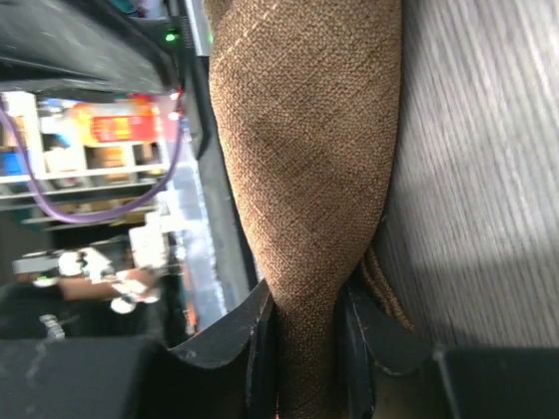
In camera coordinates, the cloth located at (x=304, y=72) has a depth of 4 inches.
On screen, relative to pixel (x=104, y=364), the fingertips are higher.
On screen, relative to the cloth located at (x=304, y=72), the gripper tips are lower.
